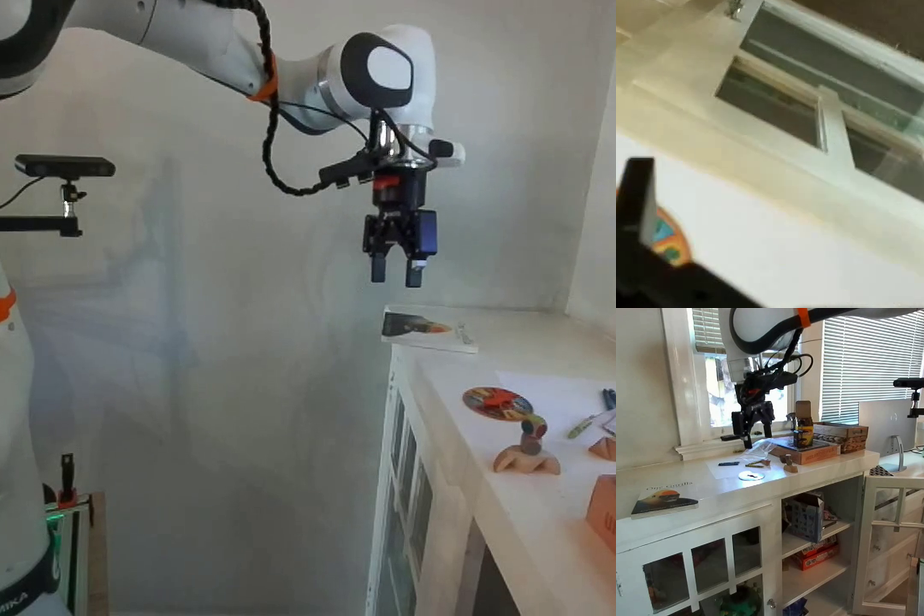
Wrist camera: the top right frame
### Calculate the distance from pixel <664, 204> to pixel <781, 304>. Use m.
Straight line: 0.092 m.

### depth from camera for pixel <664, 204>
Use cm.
The depth is 34.0 cm.

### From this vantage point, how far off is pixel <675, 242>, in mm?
Looks like 348 mm.

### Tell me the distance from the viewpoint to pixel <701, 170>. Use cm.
About 33.1 cm.

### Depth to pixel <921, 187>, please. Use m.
Depth: 0.597 m.

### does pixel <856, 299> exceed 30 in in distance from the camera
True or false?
False.

